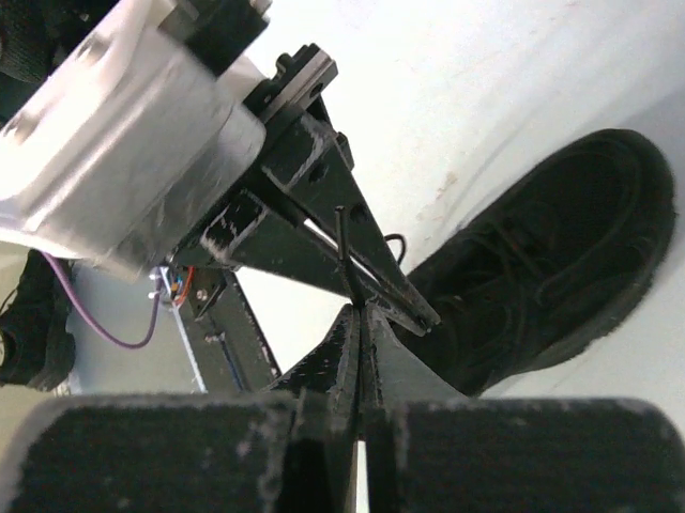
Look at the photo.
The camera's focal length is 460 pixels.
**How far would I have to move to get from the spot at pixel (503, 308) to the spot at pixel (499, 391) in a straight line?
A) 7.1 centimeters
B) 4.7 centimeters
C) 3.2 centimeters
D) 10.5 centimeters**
D) 10.5 centimeters

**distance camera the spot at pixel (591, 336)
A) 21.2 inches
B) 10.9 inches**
B) 10.9 inches

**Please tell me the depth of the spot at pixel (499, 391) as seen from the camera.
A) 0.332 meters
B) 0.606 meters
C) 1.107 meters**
A) 0.332 meters

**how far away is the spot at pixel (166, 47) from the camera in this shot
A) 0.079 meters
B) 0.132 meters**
A) 0.079 meters

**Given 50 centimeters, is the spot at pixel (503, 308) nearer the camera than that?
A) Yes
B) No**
A) Yes

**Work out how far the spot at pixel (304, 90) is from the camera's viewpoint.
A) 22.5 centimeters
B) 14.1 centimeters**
B) 14.1 centimeters

